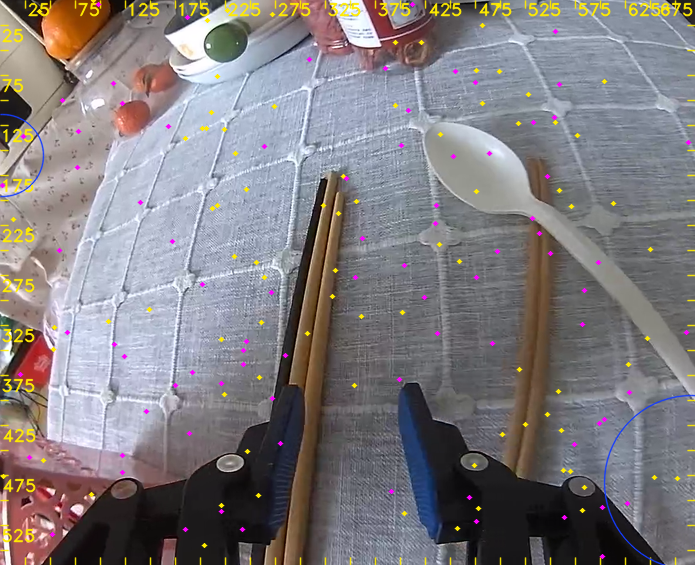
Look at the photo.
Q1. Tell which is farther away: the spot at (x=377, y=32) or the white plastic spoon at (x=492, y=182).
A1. The spot at (x=377, y=32)

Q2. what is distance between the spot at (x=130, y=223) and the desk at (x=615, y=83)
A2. 35.0cm

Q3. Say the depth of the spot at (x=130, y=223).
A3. 25.3cm

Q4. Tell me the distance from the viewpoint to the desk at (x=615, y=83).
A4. 13.9cm

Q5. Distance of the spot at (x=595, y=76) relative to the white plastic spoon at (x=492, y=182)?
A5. 11.0cm

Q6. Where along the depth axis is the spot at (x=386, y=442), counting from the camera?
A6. 12.2cm

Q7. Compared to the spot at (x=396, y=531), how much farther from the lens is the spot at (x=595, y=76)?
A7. 3.9cm

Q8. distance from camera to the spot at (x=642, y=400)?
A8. 9.0cm

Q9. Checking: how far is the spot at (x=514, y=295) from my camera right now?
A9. 12.5cm

